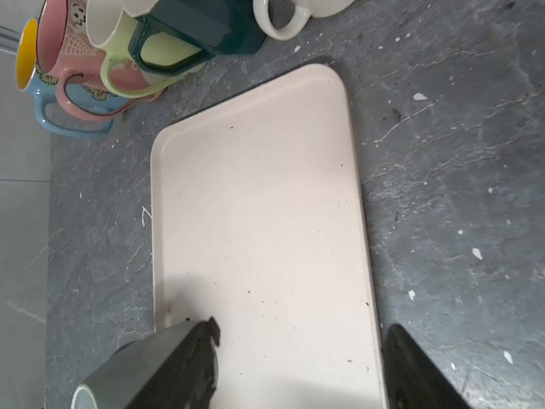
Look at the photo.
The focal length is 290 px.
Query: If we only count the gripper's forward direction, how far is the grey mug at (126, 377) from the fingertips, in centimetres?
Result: 8.5cm
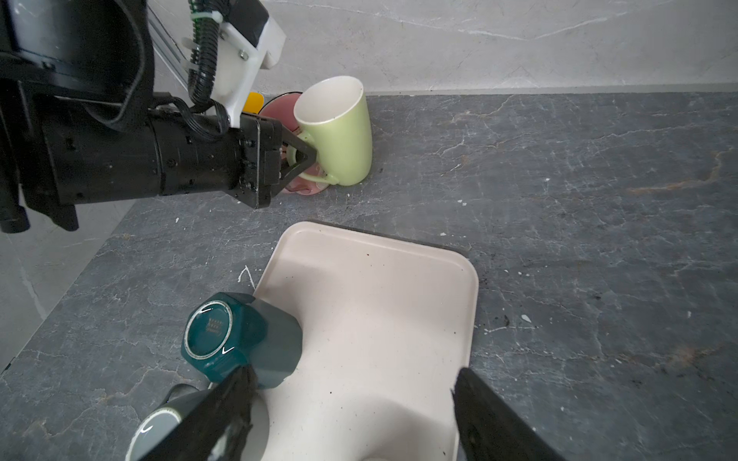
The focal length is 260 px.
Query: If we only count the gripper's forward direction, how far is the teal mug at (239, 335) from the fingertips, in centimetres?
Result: 10.2cm
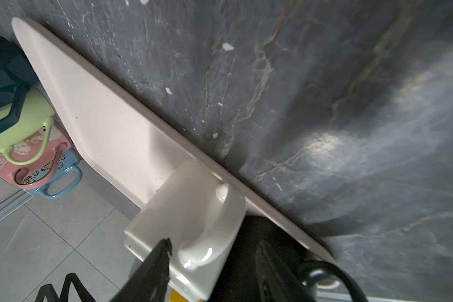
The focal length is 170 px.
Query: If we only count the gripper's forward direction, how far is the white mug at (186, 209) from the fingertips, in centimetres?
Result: 3.2cm
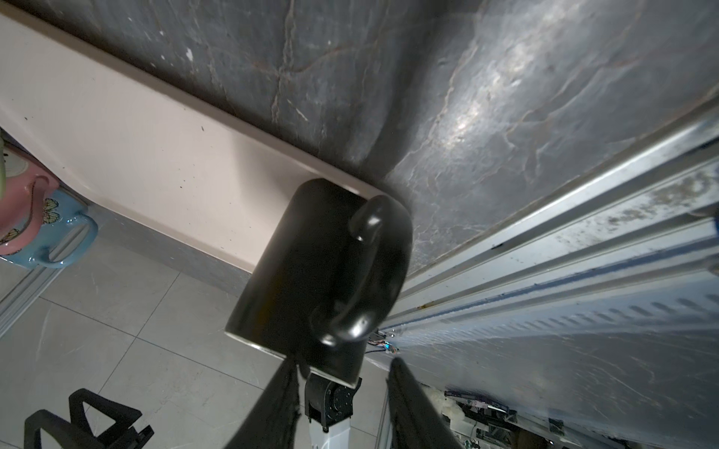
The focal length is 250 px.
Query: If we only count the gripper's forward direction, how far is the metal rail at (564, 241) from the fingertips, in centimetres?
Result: 5.8cm
